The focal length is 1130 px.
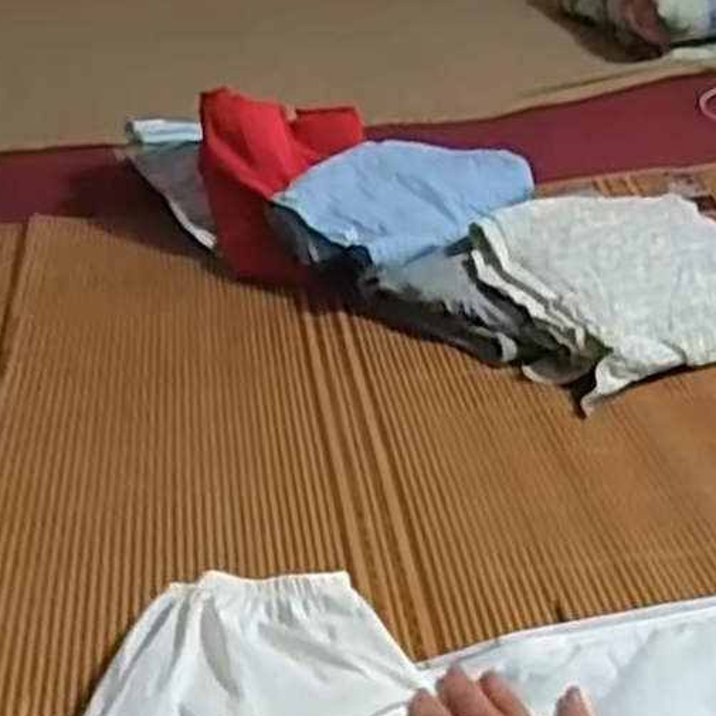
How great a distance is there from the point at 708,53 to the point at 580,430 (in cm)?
88.6

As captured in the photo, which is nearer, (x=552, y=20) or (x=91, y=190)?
(x=91, y=190)

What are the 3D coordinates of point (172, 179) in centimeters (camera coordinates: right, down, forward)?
(-18.1, -17.5, 115.4)

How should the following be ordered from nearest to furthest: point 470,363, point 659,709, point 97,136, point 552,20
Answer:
point 659,709, point 470,363, point 97,136, point 552,20

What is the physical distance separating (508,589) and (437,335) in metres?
0.337

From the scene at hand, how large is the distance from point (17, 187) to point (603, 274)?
2.218ft

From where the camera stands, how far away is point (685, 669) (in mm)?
649

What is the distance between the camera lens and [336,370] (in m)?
0.969

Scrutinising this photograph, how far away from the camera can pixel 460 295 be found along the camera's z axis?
3.301 ft

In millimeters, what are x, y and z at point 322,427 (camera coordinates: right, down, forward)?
(-27, 54, 888)

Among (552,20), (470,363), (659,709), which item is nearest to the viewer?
(659,709)

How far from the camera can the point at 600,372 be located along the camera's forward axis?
3.024 feet

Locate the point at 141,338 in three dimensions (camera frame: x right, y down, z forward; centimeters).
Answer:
(-19.0, -1.7, 102.7)

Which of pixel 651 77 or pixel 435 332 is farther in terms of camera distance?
pixel 651 77

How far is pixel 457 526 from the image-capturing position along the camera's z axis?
786 millimetres

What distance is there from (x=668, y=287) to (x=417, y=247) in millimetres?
233

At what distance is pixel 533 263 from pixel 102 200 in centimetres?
48.8

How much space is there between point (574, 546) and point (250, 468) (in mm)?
247

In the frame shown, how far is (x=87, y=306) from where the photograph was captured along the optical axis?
3.511 ft

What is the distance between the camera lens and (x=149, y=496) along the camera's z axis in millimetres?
826

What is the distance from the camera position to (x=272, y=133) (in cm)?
112.4

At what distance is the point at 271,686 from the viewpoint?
624 mm

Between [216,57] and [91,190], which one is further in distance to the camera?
[216,57]
